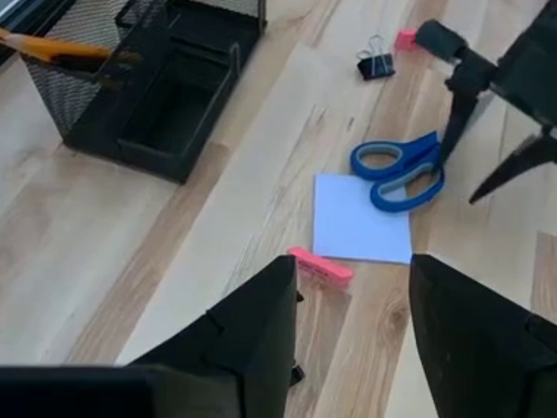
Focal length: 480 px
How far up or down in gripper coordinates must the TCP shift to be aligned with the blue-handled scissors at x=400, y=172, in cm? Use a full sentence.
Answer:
The TCP, moving up or down in the gripper's frame to center on the blue-handled scissors at x=400, y=172, needs to go 6.2 centimetres down.
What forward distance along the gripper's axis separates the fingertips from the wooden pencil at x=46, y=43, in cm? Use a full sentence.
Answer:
The along-axis distance from the fingertips to the wooden pencil at x=46, y=43 works out to 22.6 centimetres.
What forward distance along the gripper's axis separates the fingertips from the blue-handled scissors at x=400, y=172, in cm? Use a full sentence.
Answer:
The along-axis distance from the fingertips to the blue-handled scissors at x=400, y=172 works out to 28.4 centimetres.
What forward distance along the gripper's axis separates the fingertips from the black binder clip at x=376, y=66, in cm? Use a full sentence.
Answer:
The along-axis distance from the fingertips to the black binder clip at x=376, y=66 works out to 38.3 centimetres.
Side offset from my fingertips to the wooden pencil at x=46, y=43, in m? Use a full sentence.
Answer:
I need to move sideways to line up with the wooden pencil at x=46, y=43, and the move is 0.185 metres left.
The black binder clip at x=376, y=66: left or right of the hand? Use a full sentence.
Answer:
In this image, the black binder clip at x=376, y=66 sits on the gripper's right.
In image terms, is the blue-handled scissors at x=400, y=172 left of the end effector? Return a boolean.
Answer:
false
